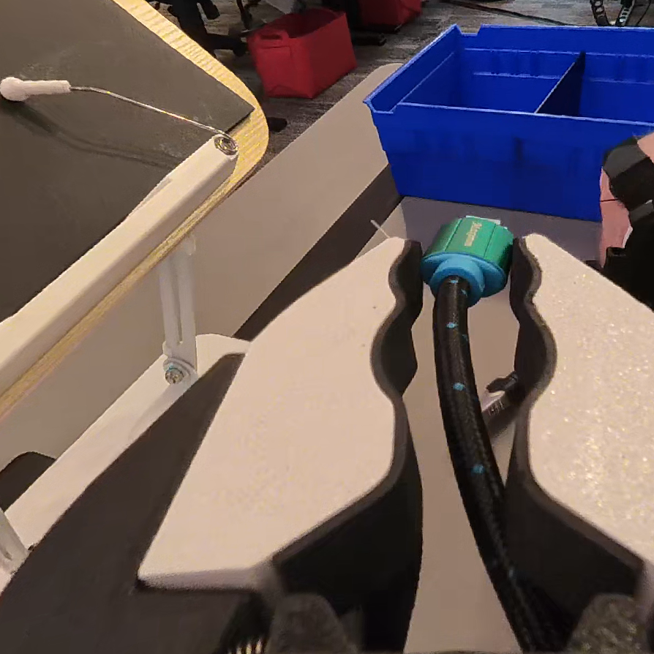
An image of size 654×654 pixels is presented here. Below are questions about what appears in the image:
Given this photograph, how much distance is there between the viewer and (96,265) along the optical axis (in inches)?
10.19

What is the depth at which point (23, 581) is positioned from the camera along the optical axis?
0.073 metres

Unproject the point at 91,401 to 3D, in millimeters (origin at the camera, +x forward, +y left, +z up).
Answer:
(476, 156, -52)

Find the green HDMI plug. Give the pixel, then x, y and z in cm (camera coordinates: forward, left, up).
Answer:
(470, 246), at (12.6, -3.3, 1.8)

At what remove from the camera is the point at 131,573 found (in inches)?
2.79

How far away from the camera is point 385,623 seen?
11.74 inches

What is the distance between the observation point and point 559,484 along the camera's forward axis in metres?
0.068

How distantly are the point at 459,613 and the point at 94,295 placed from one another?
0.221 metres

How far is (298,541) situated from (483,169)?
0.485 metres

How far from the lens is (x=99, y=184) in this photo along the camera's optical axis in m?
0.295

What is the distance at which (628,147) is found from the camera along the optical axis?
27.3cm

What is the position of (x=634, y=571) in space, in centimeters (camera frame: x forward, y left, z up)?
(5.8, -3.3, -2.6)

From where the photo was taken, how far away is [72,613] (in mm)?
68
